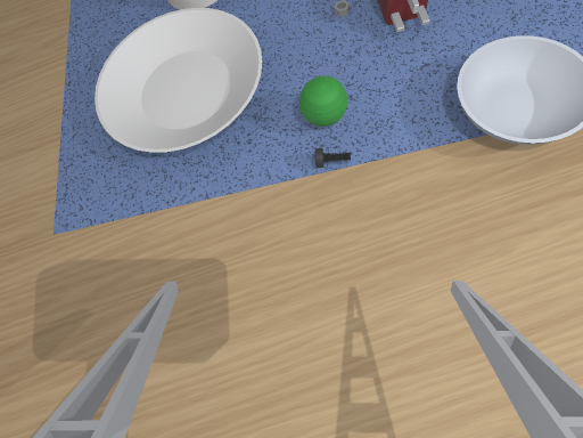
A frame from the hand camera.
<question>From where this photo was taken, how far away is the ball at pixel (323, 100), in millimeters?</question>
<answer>278mm</answer>
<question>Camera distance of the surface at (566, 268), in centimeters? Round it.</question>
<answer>24cm</answer>
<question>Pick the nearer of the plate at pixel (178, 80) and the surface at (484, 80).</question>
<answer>the surface at (484, 80)</answer>
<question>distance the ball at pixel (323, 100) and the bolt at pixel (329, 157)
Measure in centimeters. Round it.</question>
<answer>4cm</answer>
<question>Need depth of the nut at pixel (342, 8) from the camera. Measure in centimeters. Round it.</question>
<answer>35cm</answer>
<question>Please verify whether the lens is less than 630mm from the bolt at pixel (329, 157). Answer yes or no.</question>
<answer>yes</answer>
